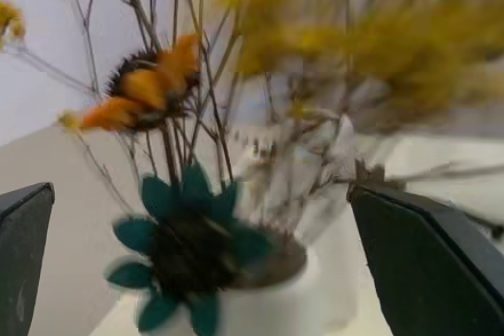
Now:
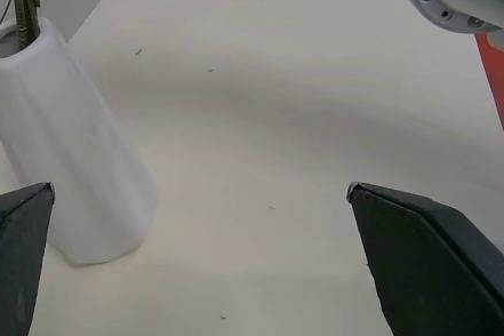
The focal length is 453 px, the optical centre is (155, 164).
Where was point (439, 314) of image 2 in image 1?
on the gripper
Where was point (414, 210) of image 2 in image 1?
on the gripper
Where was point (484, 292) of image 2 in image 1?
on the gripper
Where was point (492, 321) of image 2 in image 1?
on the gripper
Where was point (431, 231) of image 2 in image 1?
on the gripper
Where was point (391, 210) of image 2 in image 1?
on the gripper
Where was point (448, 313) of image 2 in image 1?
on the gripper
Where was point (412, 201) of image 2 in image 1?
on the gripper
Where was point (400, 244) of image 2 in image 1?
on the gripper
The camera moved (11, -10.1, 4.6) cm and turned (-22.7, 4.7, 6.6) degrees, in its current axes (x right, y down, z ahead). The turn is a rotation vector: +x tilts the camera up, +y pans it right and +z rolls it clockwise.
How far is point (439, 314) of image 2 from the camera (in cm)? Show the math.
In image 1: it moves with the camera, so can't triangulate
Estimated depth ~ 7.1 cm
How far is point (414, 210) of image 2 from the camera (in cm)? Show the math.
In image 1: it moves with the camera, so can't triangulate
Estimated depth ~ 7.9 cm
